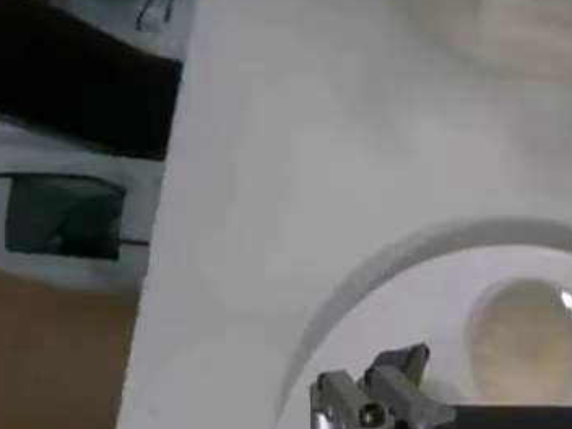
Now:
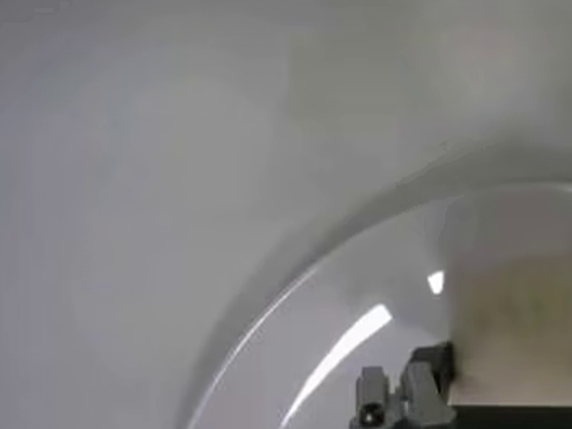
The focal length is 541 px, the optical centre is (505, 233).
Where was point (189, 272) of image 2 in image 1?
[319, 259]
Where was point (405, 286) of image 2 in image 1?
[455, 296]
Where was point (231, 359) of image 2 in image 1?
[345, 318]
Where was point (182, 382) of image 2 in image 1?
[301, 327]
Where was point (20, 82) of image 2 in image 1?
[239, 118]
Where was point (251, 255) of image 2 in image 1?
[359, 256]
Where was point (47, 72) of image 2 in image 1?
[257, 115]
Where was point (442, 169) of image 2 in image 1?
[490, 227]
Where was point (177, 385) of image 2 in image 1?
[297, 329]
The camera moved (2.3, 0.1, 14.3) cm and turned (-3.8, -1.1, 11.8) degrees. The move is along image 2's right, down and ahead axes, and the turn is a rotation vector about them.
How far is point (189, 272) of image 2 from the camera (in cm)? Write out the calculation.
Match in image 1: (319, 259)
Lens distortion: small
Without the rotation = (319, 259) rotated by (3.8, 1.1, -11.8) degrees = (337, 259)
Parallax in x = 337 - 189 = 148 px
Pixels from centre = 337 - 505 = -168 px
Depth = (focal length · move right - pixels from centre · move ahead) / parallax = (541 · 2.3 - (-168) · 14.3) / 148 = (1244.3 - (-2402.4)) / 148 = 3646.7 / 148 = 24.6 cm
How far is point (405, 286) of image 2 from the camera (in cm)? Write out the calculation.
Match in image 1: (455, 296)
Lens distortion: small
Without the rotation = (455, 296) rotated by (3.8, 1.1, -11.8) degrees = (476, 268)
Parallax in x = 476 - 405 = 71 px
Pixels from centre = 476 - 505 = -29 px
Depth = (focal length · move right - pixels from centre · move ahead) / parallax = (541 · 2.3 - (-29) · 14.3) / 71 = (1244.3 - (-414.7)) / 71 = 1659 / 71 = 23.4 cm
